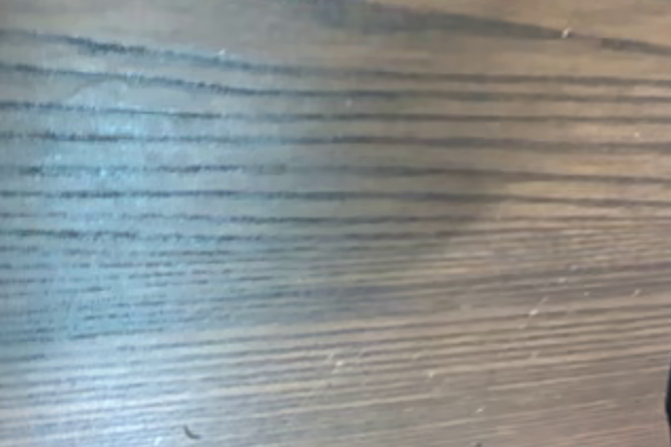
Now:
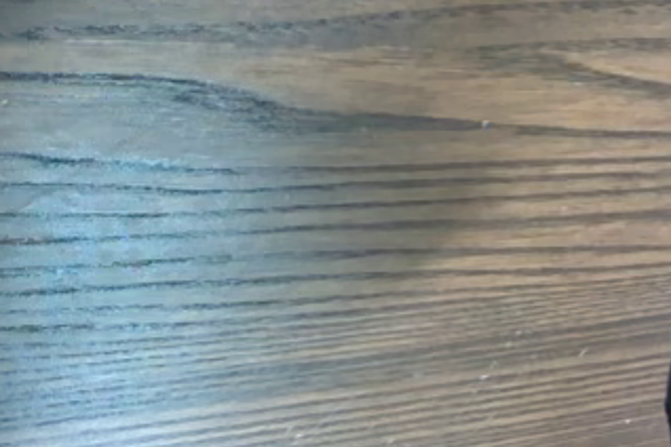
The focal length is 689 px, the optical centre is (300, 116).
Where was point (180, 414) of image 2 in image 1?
[220, 334]
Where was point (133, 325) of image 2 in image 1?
[178, 237]
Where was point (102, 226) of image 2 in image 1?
[150, 125]
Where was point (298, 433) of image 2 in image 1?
[339, 361]
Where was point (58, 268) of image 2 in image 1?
[101, 169]
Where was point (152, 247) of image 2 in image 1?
[203, 152]
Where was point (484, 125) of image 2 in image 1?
[564, 35]
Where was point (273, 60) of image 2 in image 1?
out of view
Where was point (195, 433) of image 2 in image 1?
[234, 354]
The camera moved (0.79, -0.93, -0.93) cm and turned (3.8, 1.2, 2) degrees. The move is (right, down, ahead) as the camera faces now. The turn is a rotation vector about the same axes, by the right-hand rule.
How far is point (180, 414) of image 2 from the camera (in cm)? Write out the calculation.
Same point in image 1: (220, 334)
Lens distortion: small
With the camera's turn undone = (220, 334) rotated by (-3.8, -1.2, -2) degrees = (212, 389)
Shift in x = 212 - 180 = 32 px
Pixels from centre = 212 - 300 = -88 px
Depth = (focal length * move right - pixels from centre * move ahead) / shift = (689 * 0.79 - (-88) * (-0.93)) / 32 = (544.31 - 81.84) / 32 = 462.47 / 32 = 14.5 cm
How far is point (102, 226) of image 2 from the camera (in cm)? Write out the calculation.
Same point in image 1: (150, 125)
Lens distortion: small
With the camera's turn undone = (150, 125) rotated by (-3.8, -1.2, -2) degrees = (135, 176)
Shift in y = 176 - 226 = -50 px
Pixels from centre = 176 - 116 = 60 px
Depth = (focal length * move down - pixels from centre * move ahead) / shift = (689 * (-0.93) - 60 * (-0.93)) / (-50) = (-640.77 - (-55.8)) / (-50) = -584.97 / (-50) = 11.7 cm
